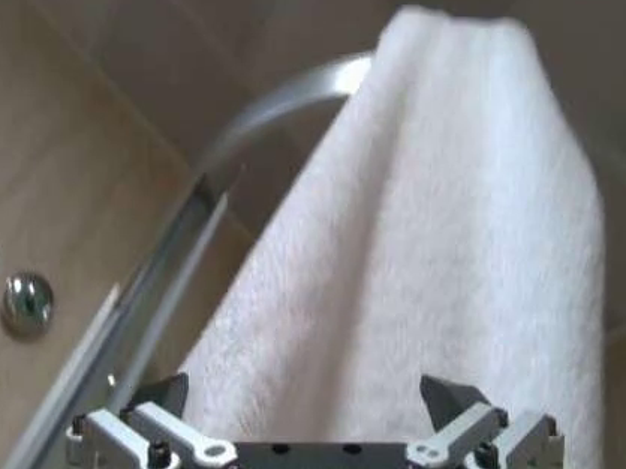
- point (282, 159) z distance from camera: 44.7 in
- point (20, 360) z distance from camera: 34.9 in
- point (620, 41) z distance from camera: 34.7 in
